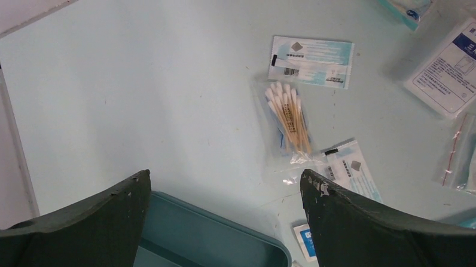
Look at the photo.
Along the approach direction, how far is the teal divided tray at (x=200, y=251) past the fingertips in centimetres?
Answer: Projected onto the approach axis, the distance from the fingertips to the teal divided tray at (x=200, y=251) comes to 3.3 centimetres.
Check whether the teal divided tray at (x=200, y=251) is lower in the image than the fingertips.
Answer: Yes.
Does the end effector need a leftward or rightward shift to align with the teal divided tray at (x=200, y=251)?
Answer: To bring the tool in line with the teal divided tray at (x=200, y=251), nudge it left.
